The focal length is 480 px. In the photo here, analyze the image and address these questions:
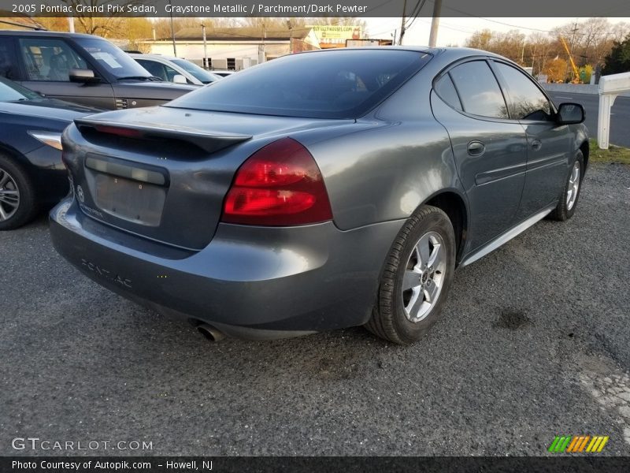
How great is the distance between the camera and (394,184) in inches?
85.3

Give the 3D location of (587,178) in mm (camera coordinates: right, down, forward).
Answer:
(3804, -807, 6746)

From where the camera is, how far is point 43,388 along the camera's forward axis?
219 centimetres

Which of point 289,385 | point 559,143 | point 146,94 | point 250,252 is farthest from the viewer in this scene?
point 146,94

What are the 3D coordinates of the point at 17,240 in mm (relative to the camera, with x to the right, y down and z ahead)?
(-2476, 30, 4031)

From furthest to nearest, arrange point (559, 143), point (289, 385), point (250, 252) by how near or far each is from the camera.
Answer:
1. point (559, 143)
2. point (289, 385)
3. point (250, 252)

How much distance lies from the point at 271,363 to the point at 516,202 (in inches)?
79.8

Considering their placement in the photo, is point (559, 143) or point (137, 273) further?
point (559, 143)

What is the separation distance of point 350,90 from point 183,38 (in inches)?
2648

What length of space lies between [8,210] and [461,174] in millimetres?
3853

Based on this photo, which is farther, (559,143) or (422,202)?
(559,143)

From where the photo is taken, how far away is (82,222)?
2404 mm

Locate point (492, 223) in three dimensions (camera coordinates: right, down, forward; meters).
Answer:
(1.14, -0.08, 3.10)

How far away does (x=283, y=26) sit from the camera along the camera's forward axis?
2980 inches

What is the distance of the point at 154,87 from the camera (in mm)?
6074

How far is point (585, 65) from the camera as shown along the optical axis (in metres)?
62.4

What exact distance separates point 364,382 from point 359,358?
0.65 feet

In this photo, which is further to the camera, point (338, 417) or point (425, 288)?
point (425, 288)

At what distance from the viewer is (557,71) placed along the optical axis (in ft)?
212

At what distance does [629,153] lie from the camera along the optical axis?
8305mm

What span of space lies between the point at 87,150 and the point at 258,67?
137 centimetres

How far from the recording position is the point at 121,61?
6586 millimetres

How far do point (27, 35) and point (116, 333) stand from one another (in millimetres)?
4987
